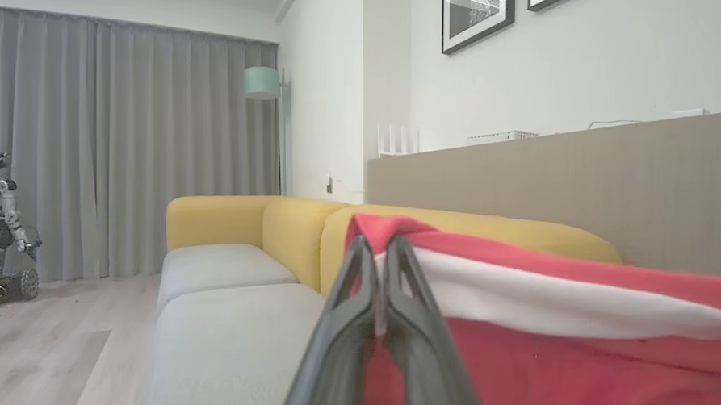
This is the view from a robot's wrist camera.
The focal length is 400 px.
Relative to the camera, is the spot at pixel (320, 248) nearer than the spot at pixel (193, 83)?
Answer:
Yes
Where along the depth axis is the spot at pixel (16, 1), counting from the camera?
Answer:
Roughly 2.97 m
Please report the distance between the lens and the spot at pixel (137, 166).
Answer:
Roughly 3.36 m
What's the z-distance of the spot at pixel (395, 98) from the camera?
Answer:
Roughly 2.06 m
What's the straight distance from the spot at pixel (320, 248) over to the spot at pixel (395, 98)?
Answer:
Roughly 0.91 m
